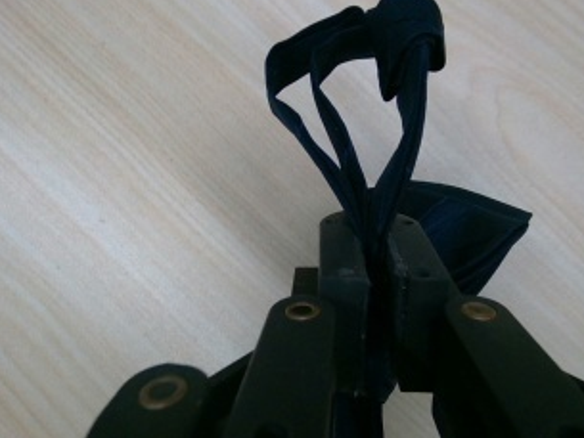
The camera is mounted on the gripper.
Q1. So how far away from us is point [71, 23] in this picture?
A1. 172mm

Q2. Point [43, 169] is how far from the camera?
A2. 164mm

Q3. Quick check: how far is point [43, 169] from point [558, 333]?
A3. 201mm

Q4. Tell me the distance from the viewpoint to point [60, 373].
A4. 151mm

